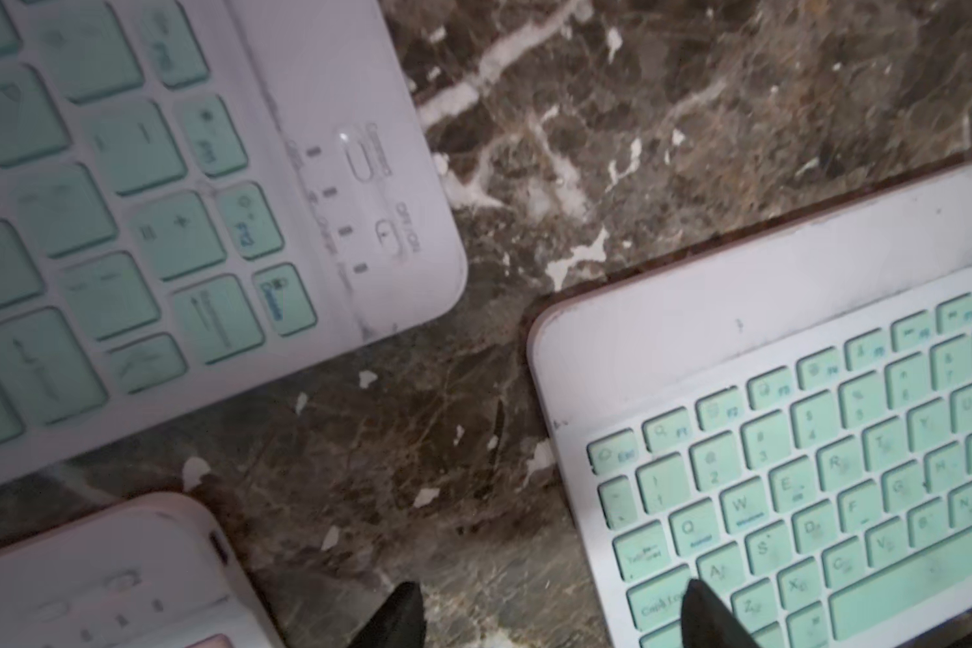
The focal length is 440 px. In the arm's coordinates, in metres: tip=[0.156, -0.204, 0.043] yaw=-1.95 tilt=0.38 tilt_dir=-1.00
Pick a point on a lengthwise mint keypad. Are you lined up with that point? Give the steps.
Lengthwise mint keypad: at (886, 460)
Where the gripper would land: (523, 525)
Offset right in the picture ~ 0.120 m
Offset up in the picture ~ 0.009 m
Picture right, in the arm's axes = (cos(yaw), sin(yaw)) = (cos(-1.95), sin(-1.95)) = (-0.370, -0.929)
Picture up, in the arm's axes = (-sin(yaw), cos(yaw)) = (0.929, -0.370)
Move = offset right * picture right + offset up * picture up = 0.120 * (-0.370, -0.929) + 0.009 * (0.929, -0.370) = (-0.036, -0.115) m
New position = tip + move = (0.156, -0.204) + (-0.036, -0.115) = (0.120, -0.319) m
Distance to move = sqrt((-0.036)**2 + (-0.115)**2) = 0.121 m
Lined up (within 0.02 m)? 0.121 >= 0.02, so no
